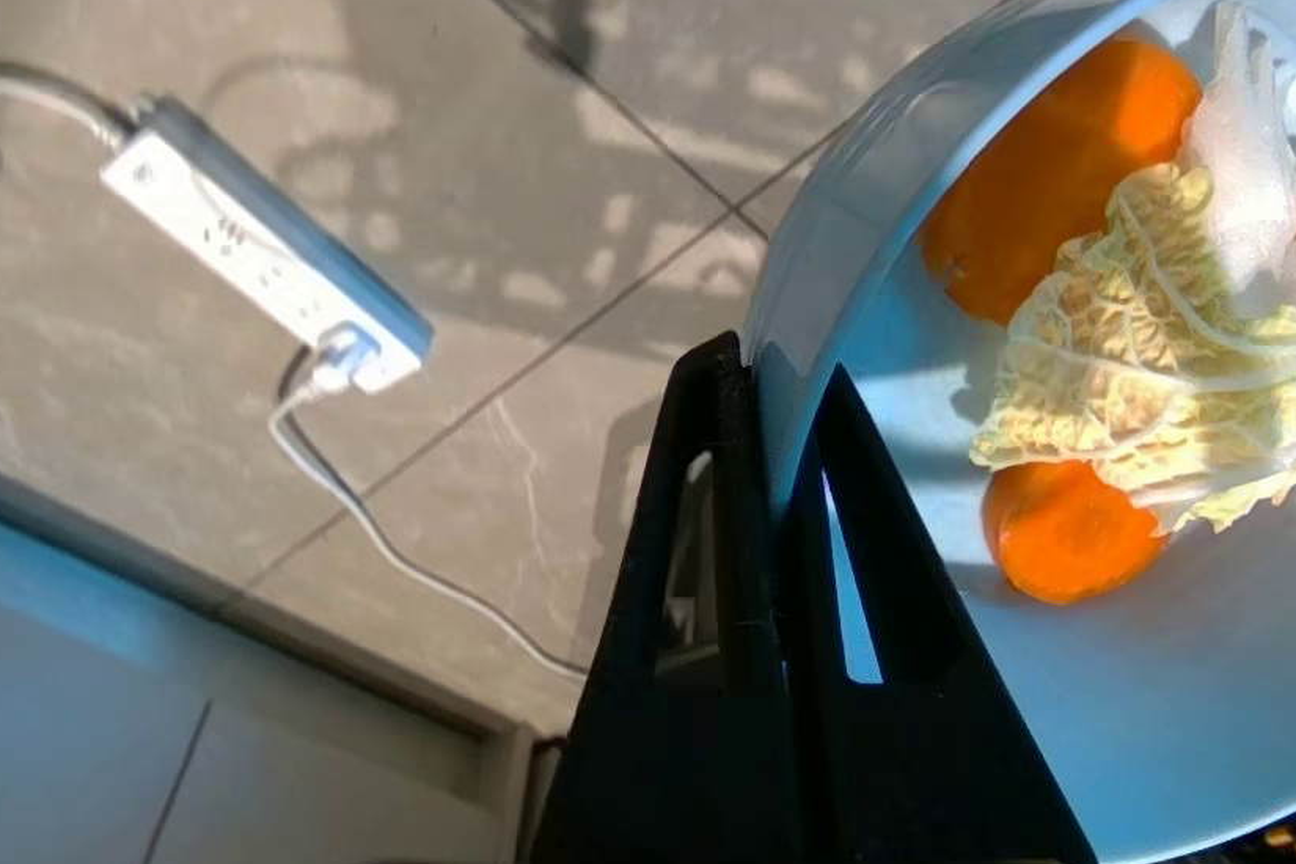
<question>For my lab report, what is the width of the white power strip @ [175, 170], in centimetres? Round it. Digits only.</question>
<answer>6</answer>
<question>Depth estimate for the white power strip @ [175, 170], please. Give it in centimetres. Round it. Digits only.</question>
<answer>56</answer>
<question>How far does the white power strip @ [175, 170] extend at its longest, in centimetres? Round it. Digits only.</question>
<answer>21</answer>
